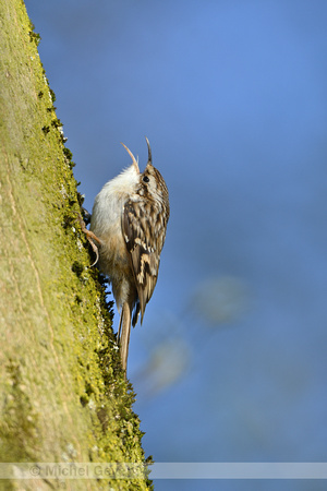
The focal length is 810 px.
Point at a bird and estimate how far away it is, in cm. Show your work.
Pixel: (130, 240)
Edge pixels: (125, 375), (145, 138)
Span in the image = √((145 − 125)² + (375 − 138)²) = 238 px
Real span ≈ 12.3 cm
Distance from the camera = focal length × real span ÷ span in the image = 810 × 12.3 ÷ 238 = 41.9 cm
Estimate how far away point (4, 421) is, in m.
0.261
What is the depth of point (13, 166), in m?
0.299
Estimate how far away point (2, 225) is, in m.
0.284
